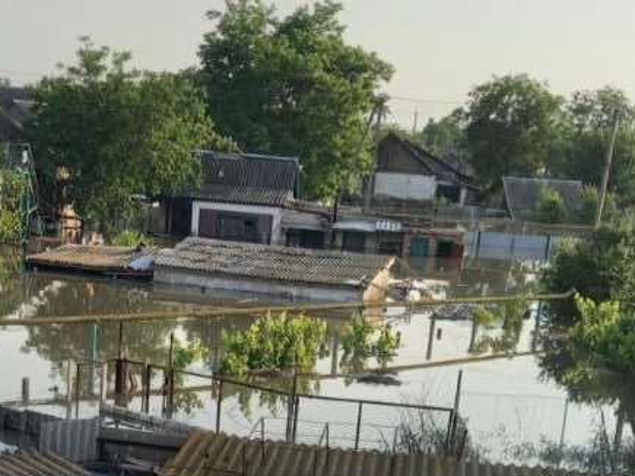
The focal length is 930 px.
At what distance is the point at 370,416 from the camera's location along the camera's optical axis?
1877 centimetres

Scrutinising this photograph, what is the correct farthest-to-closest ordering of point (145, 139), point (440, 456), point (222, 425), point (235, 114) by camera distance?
1. point (235, 114)
2. point (145, 139)
3. point (222, 425)
4. point (440, 456)

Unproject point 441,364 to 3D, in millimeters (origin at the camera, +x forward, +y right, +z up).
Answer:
(25259, 3312, -3414)

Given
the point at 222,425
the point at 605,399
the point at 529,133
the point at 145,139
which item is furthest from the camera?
the point at 529,133

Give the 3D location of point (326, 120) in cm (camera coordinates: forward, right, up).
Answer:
(5121, 40, 637)

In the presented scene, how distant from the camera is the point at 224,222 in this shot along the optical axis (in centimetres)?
4456

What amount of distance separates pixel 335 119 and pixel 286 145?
300 cm

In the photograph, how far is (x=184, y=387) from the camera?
20.1 metres

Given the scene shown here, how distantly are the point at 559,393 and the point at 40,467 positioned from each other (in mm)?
13883

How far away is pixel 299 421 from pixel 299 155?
36.5 m

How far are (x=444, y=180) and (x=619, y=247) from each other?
1251 inches

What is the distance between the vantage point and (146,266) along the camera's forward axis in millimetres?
33814

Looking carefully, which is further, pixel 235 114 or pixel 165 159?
pixel 235 114

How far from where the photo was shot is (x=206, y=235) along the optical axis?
44776mm

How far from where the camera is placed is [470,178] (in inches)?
2643

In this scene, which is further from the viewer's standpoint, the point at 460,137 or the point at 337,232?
the point at 460,137

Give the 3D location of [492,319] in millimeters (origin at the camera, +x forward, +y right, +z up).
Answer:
(30500, 5600, -2636)

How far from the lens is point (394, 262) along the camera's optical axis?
40.2 m

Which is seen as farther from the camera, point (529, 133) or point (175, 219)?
point (529, 133)

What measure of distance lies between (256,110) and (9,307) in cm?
2625

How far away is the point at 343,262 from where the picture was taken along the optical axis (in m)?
33.6

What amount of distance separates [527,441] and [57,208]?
2997 centimetres

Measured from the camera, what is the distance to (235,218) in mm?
44411
